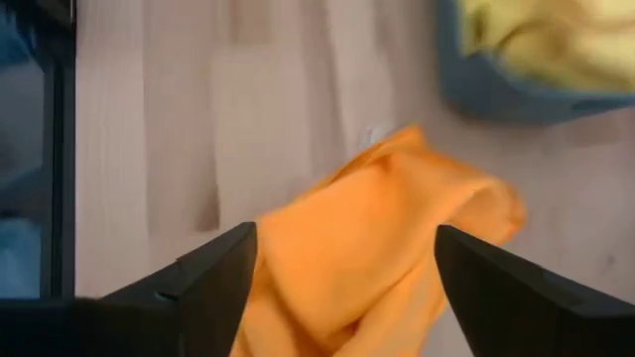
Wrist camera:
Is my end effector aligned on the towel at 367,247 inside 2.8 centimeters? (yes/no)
No
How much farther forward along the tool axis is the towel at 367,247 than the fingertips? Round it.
6 centimeters
